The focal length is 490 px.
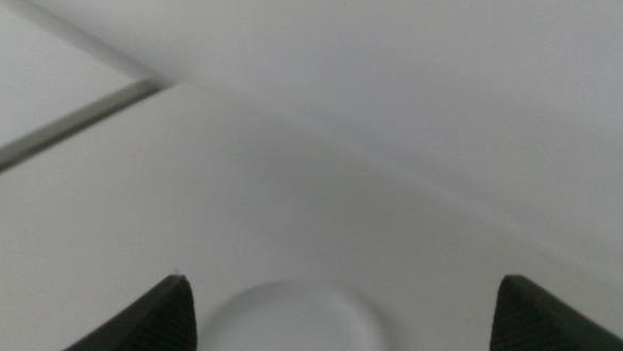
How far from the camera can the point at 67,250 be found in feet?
1.906

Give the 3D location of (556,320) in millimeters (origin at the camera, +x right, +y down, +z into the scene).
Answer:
(46, 27, 92)

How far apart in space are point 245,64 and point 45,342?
1.553ft

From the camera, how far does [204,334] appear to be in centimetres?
49.5

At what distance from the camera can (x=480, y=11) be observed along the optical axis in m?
0.484

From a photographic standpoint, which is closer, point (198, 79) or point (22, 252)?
point (22, 252)

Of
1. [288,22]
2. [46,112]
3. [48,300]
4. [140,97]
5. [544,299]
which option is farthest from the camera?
[140,97]

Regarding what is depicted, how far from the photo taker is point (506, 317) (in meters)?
0.110

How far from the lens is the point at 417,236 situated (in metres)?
0.602

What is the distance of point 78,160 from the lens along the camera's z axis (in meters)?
0.701

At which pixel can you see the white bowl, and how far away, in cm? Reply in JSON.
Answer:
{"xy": [291, 329], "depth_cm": 50.7}

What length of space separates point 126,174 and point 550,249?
0.551 meters

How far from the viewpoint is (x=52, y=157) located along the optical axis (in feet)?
2.315

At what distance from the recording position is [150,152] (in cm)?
71.3

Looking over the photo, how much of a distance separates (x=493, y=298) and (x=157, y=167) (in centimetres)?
46.3

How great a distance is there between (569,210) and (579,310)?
4.28 inches

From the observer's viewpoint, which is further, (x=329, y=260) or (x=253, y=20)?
(x=253, y=20)

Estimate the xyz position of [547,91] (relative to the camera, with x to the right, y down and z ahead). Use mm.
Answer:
(230, -81, 479)
